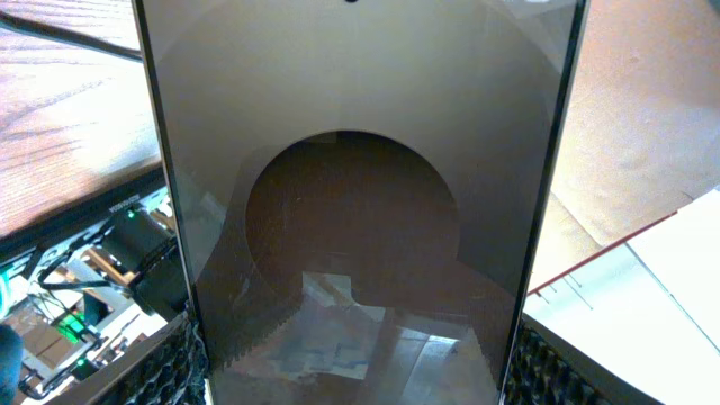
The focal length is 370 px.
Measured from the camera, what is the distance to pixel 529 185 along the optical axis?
2.94 inches

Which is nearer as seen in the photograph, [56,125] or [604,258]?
[56,125]

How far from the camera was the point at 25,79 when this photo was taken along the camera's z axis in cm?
21.1

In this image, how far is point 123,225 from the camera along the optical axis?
442 millimetres

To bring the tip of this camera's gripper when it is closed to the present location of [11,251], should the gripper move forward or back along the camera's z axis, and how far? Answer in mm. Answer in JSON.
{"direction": "forward", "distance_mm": 241}

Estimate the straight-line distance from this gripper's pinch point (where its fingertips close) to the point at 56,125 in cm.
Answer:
29.5

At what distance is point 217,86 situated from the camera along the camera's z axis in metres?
0.07

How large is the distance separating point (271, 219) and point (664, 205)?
985 millimetres

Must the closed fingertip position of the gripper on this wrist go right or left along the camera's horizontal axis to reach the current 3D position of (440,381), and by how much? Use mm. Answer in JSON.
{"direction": "right", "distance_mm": 21}

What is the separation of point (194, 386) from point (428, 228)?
7.2 cm

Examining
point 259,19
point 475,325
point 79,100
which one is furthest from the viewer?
point 79,100

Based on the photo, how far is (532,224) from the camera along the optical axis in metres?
0.08

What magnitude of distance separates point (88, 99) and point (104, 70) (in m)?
0.03

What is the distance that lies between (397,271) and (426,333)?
0.02 metres

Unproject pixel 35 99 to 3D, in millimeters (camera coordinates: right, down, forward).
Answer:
(-207, -66, 229)

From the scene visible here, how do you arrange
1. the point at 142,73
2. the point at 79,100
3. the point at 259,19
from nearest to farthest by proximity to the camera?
1. the point at 259,19
2. the point at 79,100
3. the point at 142,73

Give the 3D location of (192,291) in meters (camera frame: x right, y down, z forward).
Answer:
(-0.042, 0.022, 0.090)

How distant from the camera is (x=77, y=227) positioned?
38.7 centimetres

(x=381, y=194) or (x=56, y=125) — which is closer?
(x=381, y=194)

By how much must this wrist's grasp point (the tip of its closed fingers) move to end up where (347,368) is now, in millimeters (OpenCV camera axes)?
(-3, 9, 0)

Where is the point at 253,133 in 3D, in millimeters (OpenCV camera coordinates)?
(-22, -14, 75)

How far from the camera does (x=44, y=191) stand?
32.2 cm

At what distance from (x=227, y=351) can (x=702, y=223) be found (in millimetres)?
3187

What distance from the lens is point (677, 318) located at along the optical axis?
2.33 m

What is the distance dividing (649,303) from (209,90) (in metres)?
3.33

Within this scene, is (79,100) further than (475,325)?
Yes

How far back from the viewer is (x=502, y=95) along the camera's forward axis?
69mm
